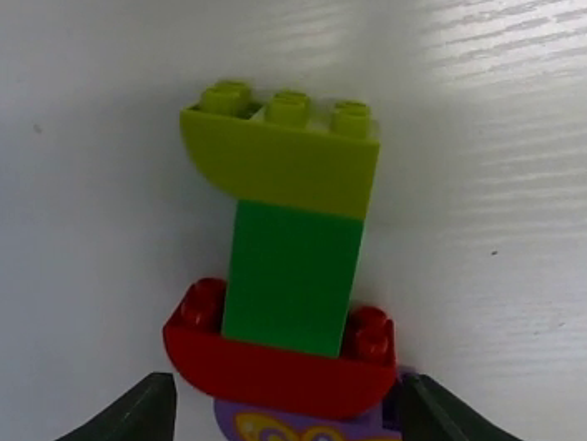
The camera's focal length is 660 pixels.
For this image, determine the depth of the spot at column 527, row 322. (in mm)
Roughly 194 mm
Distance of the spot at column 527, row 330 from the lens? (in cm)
Roughly 19.4 cm
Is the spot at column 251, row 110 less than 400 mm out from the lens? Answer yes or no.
Yes
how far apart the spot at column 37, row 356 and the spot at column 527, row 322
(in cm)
Roughly 15.9 cm
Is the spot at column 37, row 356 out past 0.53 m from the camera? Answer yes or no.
No
